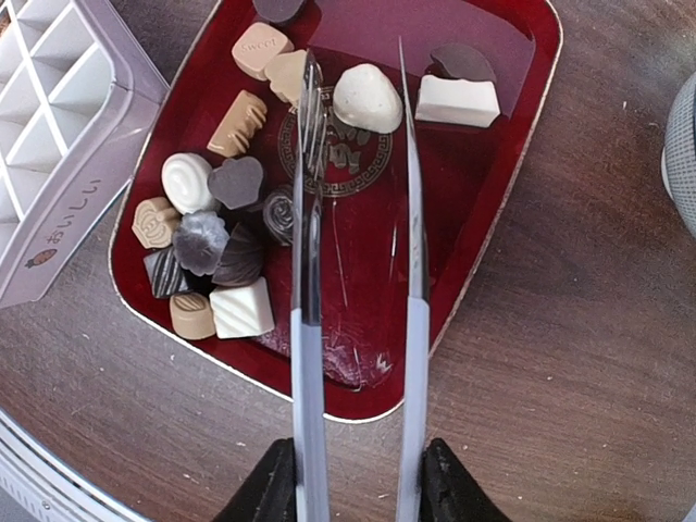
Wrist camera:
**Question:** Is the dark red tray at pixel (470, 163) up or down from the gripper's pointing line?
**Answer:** up

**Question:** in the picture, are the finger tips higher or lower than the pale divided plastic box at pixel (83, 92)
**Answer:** lower

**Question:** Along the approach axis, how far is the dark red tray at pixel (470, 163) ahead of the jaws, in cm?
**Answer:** approximately 10.9 cm

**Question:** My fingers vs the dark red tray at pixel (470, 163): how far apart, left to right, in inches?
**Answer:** right by 2.1 in

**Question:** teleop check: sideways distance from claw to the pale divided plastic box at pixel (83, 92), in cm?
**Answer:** left by 14.1 cm

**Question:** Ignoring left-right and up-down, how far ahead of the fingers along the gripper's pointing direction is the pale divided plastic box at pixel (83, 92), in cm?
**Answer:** approximately 10.0 cm

